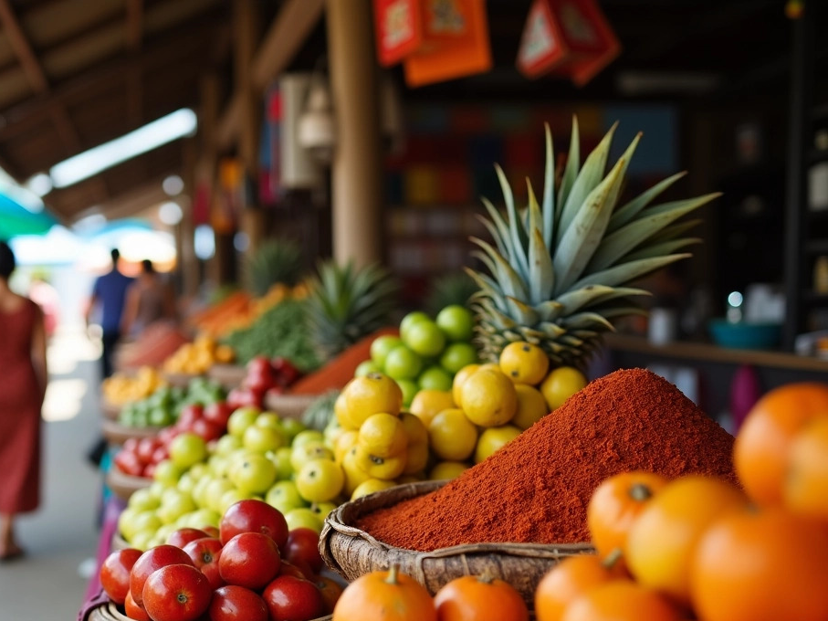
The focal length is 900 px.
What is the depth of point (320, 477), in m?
2.201
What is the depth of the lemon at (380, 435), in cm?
199.6
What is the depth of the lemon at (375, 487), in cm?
209.2
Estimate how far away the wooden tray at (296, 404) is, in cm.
328.5
